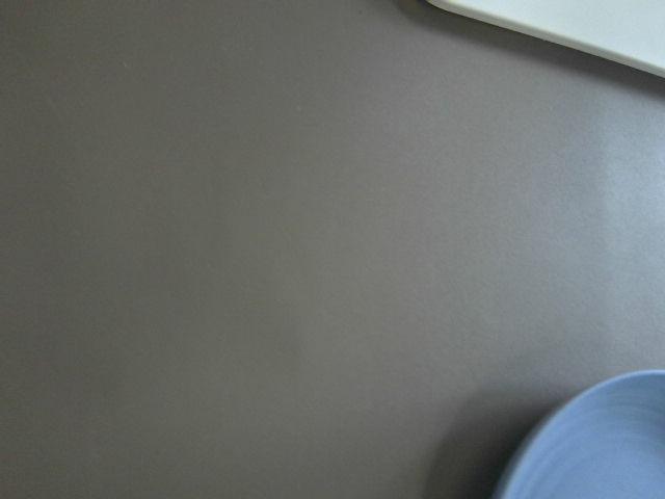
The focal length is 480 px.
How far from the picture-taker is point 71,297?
206 millimetres

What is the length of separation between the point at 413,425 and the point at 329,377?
49 millimetres

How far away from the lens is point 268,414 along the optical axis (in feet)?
0.725

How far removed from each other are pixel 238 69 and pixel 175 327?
13.1 cm

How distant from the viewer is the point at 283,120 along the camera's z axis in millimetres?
245

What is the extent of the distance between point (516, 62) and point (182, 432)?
0.274 m

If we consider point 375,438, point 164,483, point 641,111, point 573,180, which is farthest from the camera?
point 641,111

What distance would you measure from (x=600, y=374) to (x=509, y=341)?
0.062 metres

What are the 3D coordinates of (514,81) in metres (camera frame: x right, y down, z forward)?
(0.109, -0.102, 0.289)

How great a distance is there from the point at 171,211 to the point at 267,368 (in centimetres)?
8.5

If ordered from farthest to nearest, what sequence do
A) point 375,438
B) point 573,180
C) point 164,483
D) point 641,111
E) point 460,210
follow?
point 641,111
point 573,180
point 460,210
point 375,438
point 164,483

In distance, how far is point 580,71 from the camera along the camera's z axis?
304 millimetres

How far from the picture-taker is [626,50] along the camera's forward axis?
0.314m

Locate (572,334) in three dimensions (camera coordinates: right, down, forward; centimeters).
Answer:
(13.5, 4.6, 27.3)

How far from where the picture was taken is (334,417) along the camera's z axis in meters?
0.229

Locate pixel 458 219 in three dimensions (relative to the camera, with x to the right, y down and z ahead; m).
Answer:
(0.069, -0.018, 0.265)

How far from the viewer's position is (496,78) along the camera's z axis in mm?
286

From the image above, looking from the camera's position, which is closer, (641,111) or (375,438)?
(375,438)

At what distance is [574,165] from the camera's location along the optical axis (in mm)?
293

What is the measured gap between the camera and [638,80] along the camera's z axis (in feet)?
1.040

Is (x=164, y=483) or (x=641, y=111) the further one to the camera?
(x=641, y=111)

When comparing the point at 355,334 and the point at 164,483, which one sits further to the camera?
the point at 355,334

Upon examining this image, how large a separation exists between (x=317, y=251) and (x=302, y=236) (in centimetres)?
1.0
